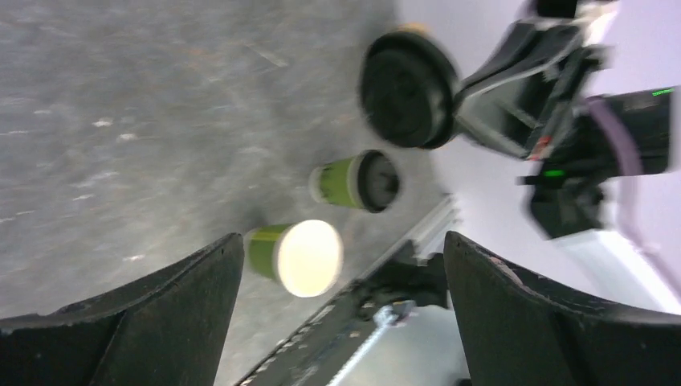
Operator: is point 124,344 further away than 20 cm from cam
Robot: no
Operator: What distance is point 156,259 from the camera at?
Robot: 38.5 cm
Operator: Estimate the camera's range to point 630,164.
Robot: 29.9 cm
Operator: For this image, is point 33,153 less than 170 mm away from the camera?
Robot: no
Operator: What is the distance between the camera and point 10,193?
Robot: 30.2 cm
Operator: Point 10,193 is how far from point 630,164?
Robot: 54.2 cm
